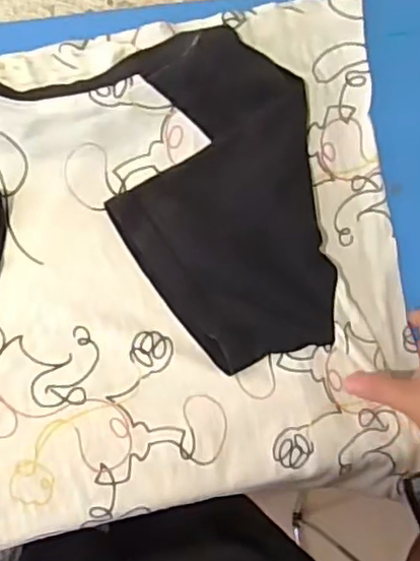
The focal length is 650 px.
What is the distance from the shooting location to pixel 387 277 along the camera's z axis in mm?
545

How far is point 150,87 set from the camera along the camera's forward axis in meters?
0.52

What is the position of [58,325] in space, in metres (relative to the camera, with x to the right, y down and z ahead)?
(-0.119, 0.036, 0.509)

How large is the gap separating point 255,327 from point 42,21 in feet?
1.00

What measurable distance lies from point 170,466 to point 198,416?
0.149ft

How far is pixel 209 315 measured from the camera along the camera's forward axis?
1.706 ft

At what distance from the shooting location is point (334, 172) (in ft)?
1.82

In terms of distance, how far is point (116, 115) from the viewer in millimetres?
521

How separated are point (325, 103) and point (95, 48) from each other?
0.19m

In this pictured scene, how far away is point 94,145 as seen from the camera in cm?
52.2

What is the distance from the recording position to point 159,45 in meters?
0.53

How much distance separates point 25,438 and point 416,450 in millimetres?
314

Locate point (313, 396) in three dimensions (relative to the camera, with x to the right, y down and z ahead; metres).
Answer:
(0.083, 0.094, 0.517)

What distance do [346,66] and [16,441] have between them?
409 millimetres

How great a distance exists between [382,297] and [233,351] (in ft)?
0.44

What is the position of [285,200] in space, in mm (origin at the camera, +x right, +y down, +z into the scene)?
(60, -63, 528)

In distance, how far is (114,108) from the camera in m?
0.52

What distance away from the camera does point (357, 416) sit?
522 millimetres

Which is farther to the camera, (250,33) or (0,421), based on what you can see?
(250,33)
